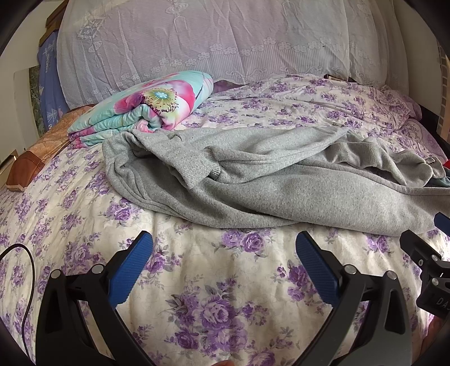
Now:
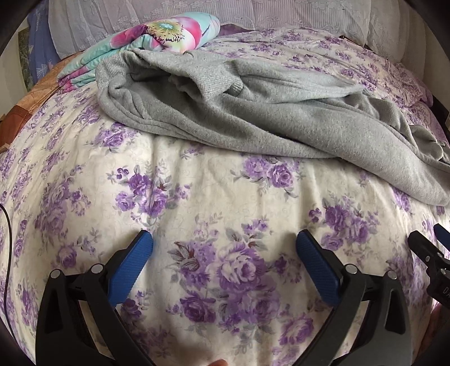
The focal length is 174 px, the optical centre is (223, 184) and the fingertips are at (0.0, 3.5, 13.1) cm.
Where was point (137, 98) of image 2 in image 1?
[138, 180]
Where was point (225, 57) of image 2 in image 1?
[215, 124]
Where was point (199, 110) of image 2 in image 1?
[188, 192]
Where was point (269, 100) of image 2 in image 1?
[244, 179]
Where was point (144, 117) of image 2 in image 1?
[145, 198]
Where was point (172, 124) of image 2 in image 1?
[167, 205]
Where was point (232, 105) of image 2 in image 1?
[212, 189]
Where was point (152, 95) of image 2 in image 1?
[151, 177]
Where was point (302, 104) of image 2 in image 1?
[276, 174]
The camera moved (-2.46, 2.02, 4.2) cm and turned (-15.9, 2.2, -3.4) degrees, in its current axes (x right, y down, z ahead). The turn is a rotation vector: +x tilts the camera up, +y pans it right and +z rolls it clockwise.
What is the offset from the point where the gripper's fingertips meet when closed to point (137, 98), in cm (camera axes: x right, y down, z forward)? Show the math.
Match in image 1: (138, 180)
Lens distortion: too large to triangulate
Depth ≈ 14.2 cm
Right of the camera ≈ -8.6 cm
Down from the camera ≈ -8.6 cm
From the fingertips = (right, down, depth) - fingertips = (-8.6, -8.6, 14.2) - (0.0, 3.5, 13.1) = (-8.6, -12.1, 1.1) cm
Between the fingers? no
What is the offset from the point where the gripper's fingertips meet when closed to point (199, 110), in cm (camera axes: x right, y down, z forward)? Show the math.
Match in image 1: (188, 192)
Lens distortion: too large to triangulate
Depth ≈ 14.0 cm
Right of the camera ≈ -2.1 cm
Down from the camera ≈ -6.4 cm
From the fingertips = (right, down, depth) - fingertips = (-2.1, -6.4, 14.0) - (0.0, 3.5, 13.1) = (-2.1, -9.9, 0.9) cm
Between the fingers? no
